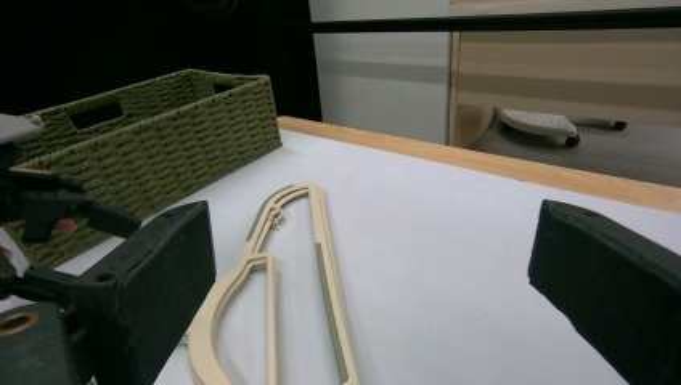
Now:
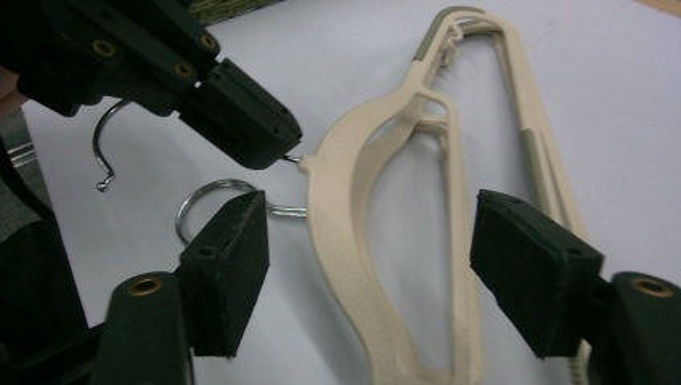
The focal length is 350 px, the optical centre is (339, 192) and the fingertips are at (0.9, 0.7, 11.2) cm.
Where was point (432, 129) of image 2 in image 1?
[261, 267]
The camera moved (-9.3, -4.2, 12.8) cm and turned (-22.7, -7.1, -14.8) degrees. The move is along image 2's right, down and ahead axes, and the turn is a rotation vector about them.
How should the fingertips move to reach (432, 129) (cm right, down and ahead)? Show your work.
Match in image 1: (261, 267)
Lens distortion: small
Without the rotation = (261, 267) rotated by (22.7, 7.1, 14.8) degrees = (307, 111)
Disparity in x = 307 - 432 = -125 px
Pixels from centre = 307 - 339 = -32 px
Depth = (focal length * move right - pixels from centre * move ahead) / disparity = (350 * (-9.3) - (-32) * 12.8) / (-125) = (-3255 - (-409.6)) / (-125) = -2845.4 / (-125) = 22.8 cm
Right of the camera = (x - centre x) * depth / focal length = (432 - 339) * 22.8 / 350 = 6.1 cm
Down from the camera = (y - centre y) * depth / focal length = (129 - 192) * 22.8 / 350 = -4.1 cm
From the fingertips = (right, down, depth) - fingertips = (6.1, -4.1, 22.8) - (0.9, 0.7, 11.2) = (5.2, -4.8, 11.6) cm
Would the fingertips close on that exact spot? no
